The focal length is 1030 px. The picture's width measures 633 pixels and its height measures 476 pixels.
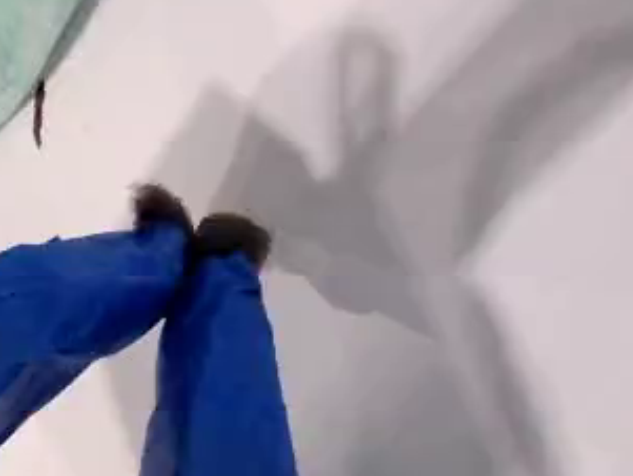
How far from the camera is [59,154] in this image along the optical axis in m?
0.18

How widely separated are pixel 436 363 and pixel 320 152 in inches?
1.42

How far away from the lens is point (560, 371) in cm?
14.8

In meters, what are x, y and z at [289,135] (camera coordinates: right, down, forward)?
(-0.004, -0.016, 0.161)

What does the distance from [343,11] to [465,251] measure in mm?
39

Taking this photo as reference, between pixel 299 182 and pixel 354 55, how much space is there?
0.066 feet

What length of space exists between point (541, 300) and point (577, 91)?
0.03 m

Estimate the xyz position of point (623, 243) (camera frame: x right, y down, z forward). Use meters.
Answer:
(0.039, 0.001, 0.142)

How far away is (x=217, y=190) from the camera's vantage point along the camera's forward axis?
16.8cm

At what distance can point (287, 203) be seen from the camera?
163mm

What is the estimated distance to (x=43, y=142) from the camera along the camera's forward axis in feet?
0.61

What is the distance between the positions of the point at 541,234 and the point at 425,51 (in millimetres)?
30

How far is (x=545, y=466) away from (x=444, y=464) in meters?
0.01

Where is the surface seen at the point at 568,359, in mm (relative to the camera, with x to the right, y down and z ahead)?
(34, 17, 147)

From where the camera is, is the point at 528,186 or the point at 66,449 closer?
the point at 528,186

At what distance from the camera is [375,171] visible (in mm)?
156

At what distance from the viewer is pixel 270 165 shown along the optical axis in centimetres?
16.3

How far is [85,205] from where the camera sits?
0.18 metres

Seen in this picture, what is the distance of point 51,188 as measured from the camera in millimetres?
186
